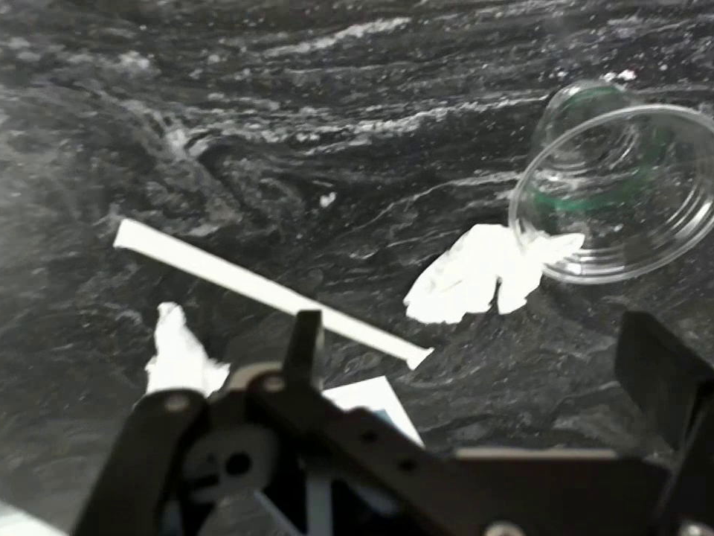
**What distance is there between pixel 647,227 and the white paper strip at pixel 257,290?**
27.9 centimeters

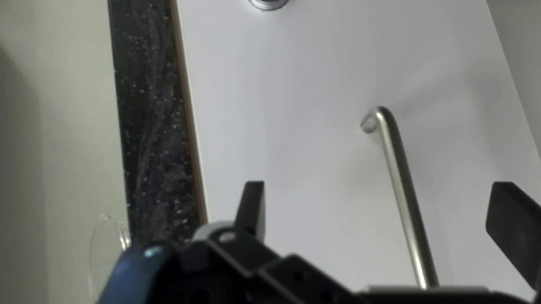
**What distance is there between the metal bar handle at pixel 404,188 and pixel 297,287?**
8.0 centimeters

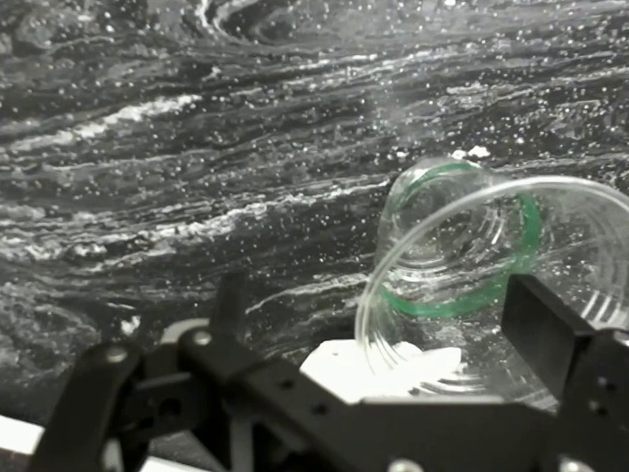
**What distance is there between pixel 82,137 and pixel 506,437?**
17.6 centimeters

